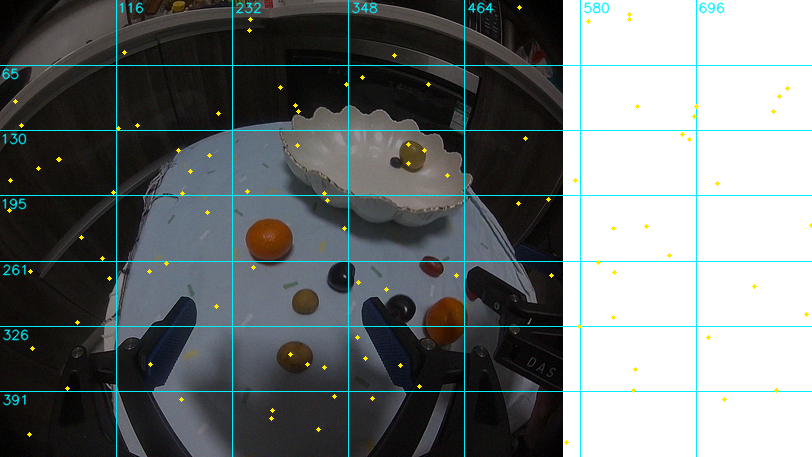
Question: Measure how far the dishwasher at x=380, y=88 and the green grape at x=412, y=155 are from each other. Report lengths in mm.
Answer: 315 mm

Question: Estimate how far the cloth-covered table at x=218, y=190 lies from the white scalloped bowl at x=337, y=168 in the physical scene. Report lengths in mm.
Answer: 184 mm

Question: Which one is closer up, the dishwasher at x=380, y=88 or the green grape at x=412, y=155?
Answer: The green grape

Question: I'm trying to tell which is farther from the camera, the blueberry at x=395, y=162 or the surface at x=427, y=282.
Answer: The blueberry at x=395, y=162

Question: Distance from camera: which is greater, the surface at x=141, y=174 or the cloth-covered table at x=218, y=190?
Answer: The surface at x=141, y=174

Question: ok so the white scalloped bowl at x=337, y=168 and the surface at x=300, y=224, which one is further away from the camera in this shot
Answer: The white scalloped bowl at x=337, y=168

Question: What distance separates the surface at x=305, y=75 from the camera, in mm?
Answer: 543 mm

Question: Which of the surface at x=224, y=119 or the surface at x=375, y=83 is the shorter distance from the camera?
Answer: The surface at x=375, y=83

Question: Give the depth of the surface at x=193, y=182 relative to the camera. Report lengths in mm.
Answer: 322 mm

